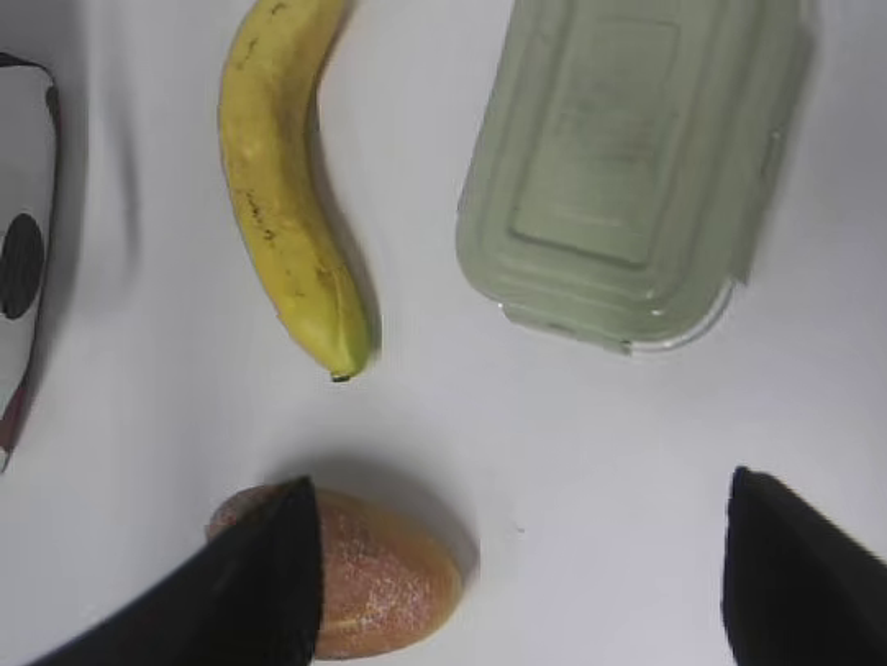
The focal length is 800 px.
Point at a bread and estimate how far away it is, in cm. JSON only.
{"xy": [386, 581], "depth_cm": 30.4}
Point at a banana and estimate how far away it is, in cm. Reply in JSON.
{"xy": [287, 197], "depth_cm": 35.6}
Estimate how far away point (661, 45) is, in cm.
28.8
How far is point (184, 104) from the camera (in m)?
0.424
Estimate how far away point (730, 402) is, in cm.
31.9
